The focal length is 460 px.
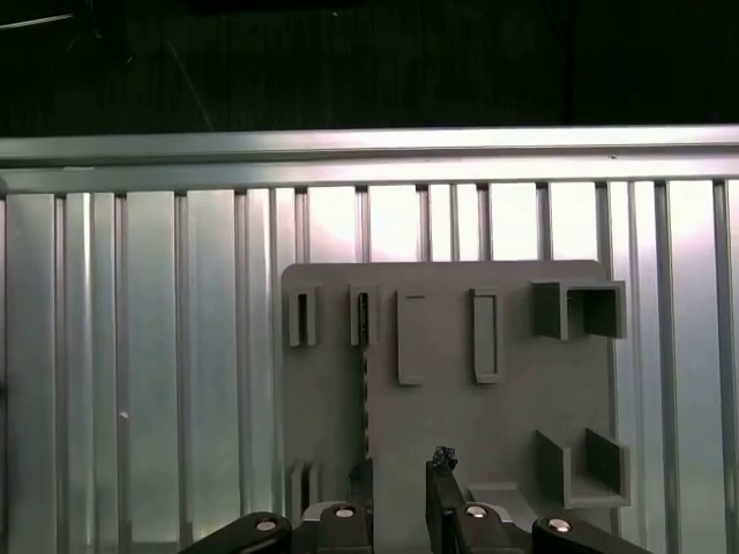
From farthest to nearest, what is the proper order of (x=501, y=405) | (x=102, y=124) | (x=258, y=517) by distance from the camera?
1. (x=102, y=124)
2. (x=501, y=405)
3. (x=258, y=517)

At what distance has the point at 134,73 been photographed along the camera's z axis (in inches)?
43.84

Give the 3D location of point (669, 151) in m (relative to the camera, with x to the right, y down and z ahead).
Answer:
(0.201, -0.088, 0.303)

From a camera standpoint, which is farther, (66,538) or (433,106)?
(433,106)

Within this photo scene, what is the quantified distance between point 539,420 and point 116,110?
1214mm

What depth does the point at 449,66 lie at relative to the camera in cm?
112.7

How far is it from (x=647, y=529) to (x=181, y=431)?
313 mm

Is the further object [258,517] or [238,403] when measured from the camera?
[238,403]

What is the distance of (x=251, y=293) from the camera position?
0.979 feet

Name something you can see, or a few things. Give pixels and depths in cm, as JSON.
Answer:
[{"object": "grey tray", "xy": [462, 432], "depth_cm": 29.1}]

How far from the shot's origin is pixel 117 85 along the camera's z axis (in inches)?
43.85

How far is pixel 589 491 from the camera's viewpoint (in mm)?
262

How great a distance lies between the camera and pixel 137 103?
43.88 inches

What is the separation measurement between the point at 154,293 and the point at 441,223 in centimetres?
19.3

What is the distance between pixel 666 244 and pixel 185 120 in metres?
1.104

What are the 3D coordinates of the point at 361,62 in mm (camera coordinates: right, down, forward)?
(-14, -544, 1123)

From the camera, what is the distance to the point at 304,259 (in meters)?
0.300

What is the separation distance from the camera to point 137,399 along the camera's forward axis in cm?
29.6
